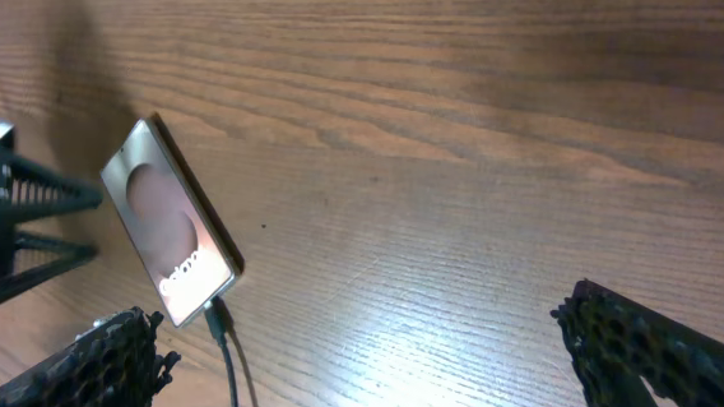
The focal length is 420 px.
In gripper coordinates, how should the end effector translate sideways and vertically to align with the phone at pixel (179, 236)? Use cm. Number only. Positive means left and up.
[13.1, -10.2]
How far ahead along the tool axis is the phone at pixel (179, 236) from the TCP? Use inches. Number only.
8.0
